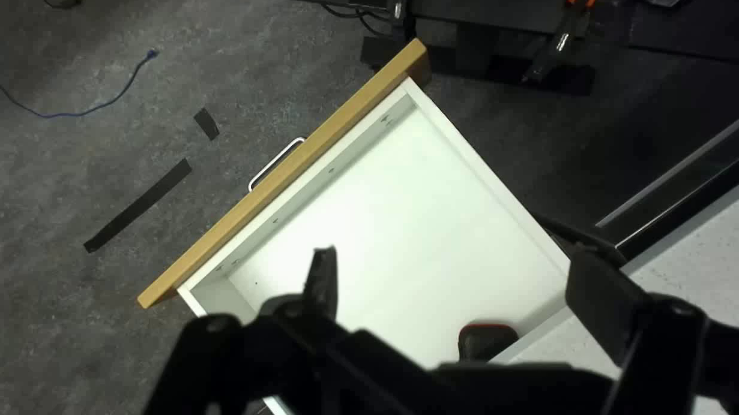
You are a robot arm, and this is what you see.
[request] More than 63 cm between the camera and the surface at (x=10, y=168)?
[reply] Yes
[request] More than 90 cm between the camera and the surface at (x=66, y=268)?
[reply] Yes
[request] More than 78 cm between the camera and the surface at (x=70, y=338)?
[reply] Yes
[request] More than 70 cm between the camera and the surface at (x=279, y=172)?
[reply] No
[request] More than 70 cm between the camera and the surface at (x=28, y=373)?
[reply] Yes
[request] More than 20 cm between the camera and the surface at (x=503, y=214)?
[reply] Yes
